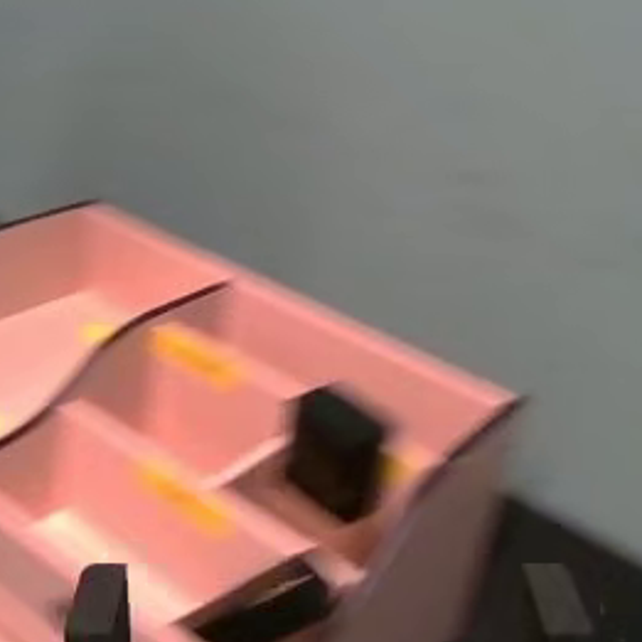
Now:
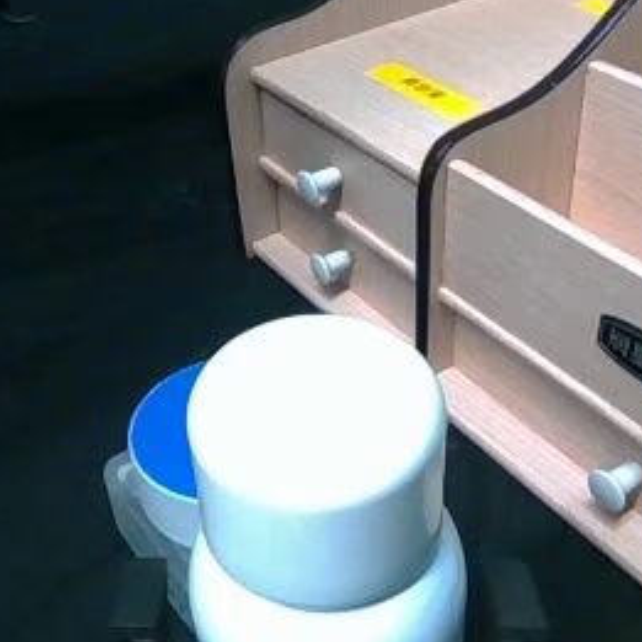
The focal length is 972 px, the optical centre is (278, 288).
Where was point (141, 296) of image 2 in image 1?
out of view
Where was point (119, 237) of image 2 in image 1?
out of view
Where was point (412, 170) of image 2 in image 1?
out of view
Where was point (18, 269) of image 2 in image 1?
out of view
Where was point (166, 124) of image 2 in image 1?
out of view
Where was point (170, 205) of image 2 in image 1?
out of view
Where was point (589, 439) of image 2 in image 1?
out of view
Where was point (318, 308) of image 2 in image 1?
out of view
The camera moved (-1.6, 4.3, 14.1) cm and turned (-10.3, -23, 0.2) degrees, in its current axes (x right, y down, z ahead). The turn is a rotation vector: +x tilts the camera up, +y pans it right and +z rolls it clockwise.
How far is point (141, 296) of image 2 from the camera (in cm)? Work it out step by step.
Match in image 1: out of view, so can't triangulate
Depth ~ 39.5 cm
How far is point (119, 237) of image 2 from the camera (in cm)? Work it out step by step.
Match in image 1: out of view, so can't triangulate
Depth ~ 43.0 cm
